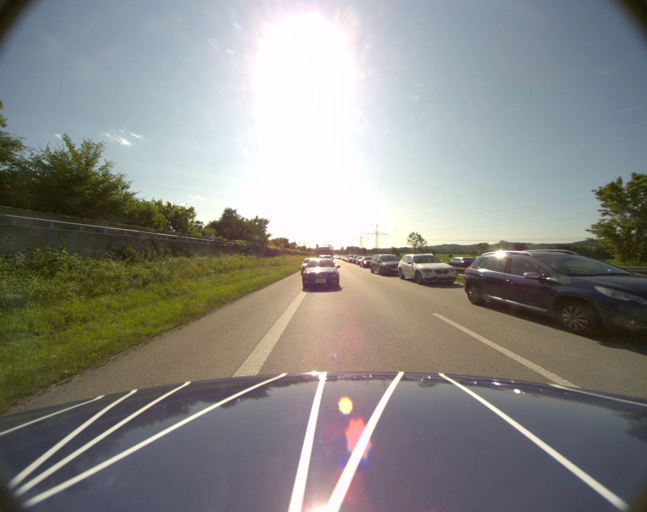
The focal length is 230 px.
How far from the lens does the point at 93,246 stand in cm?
843

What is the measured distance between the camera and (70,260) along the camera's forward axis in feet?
25.1

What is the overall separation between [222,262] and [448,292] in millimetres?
14379

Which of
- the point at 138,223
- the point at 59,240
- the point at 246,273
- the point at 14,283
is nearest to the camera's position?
the point at 14,283

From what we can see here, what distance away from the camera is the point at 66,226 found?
24.8ft

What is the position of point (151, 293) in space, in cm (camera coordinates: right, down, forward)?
(-663, 133, 870)

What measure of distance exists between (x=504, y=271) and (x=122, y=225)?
1541 cm

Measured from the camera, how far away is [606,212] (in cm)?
2120

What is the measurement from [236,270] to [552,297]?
17.2 metres

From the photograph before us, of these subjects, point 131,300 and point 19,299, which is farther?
point 131,300

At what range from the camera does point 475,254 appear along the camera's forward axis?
4155cm

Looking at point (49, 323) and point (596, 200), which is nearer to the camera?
point (49, 323)

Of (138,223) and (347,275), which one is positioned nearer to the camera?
(138,223)

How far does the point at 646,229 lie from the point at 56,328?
3508cm

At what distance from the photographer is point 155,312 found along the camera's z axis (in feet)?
23.8

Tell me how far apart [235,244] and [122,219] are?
35.0 ft

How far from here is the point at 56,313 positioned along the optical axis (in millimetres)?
5664

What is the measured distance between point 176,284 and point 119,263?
7.06 feet

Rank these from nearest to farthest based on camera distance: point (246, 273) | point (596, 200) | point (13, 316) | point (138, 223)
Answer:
point (13, 316) → point (138, 223) → point (246, 273) → point (596, 200)

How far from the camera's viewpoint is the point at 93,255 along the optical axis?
27.7 feet

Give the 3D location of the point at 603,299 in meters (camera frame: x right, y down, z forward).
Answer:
(4.58, 0.68, 3.74)

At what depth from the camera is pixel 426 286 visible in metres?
11.6

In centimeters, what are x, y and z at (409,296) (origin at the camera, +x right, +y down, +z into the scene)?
(338, 149, 903)
